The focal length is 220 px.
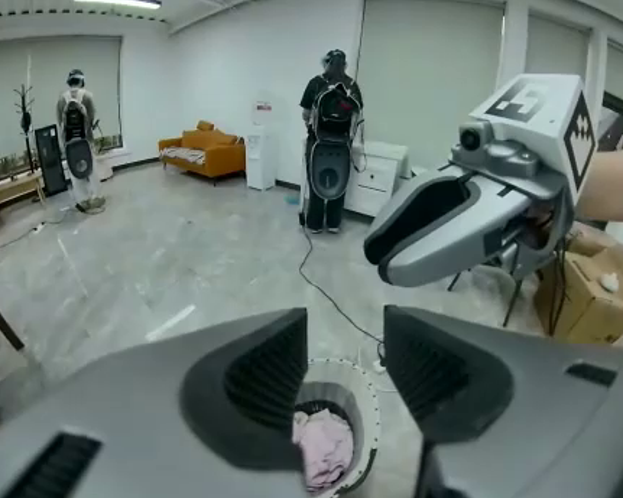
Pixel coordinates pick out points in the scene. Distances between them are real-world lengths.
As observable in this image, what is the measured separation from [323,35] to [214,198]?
2.470 metres

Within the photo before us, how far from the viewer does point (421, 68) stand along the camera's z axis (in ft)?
5.326

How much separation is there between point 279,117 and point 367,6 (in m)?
1.838

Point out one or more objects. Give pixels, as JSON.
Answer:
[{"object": "basket", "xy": [363, 468]}, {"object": "pink cloth", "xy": [323, 449]}]

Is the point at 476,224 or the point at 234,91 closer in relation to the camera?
the point at 476,224

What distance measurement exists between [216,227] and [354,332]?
162.8 centimetres

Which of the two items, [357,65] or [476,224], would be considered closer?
[476,224]

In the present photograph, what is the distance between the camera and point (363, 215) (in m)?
2.486

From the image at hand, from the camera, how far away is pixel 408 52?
158.9 centimetres

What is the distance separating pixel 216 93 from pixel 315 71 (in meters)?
1.985

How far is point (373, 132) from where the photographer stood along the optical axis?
7.324 ft

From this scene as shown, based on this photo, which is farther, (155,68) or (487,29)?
(155,68)

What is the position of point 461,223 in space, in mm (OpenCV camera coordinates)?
(88, -12, 110)

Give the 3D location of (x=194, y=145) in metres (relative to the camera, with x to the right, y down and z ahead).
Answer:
(-2.129, -1.740, 3.386)

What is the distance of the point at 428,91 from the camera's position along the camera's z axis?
1718mm

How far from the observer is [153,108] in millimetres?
3406

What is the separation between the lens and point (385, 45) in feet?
5.429

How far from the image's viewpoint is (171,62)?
3.129 metres
